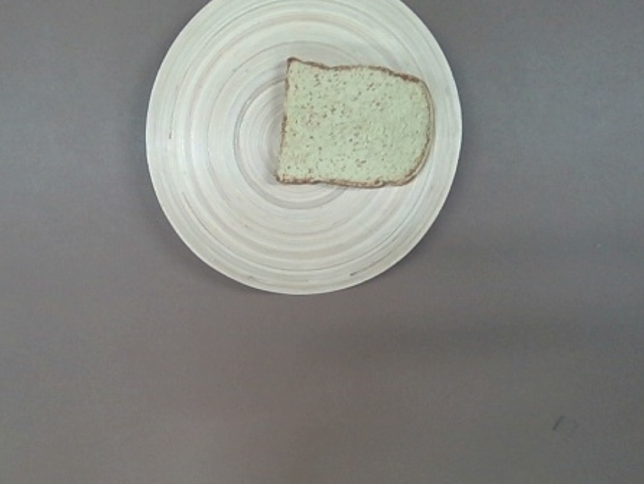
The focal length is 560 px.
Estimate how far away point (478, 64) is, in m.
0.555
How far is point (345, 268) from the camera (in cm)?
57.5
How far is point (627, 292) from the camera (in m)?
0.600
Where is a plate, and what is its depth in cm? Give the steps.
Location: (282, 239)
Edge pixels: (163, 61), (444, 201)
Apparent size = sqrt((444 - 163)**2 + (201 - 61)**2) = 314 px
Real size ~ 30.1 cm
Distance = focal length * real size / apparent size = 560 * 30.1 / 314 = 53.7 cm
